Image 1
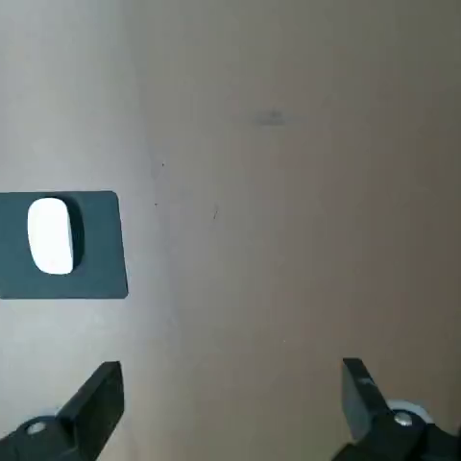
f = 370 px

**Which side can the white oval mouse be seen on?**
left

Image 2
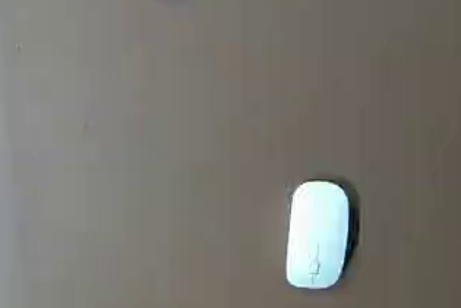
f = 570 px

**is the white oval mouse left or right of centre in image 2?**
right

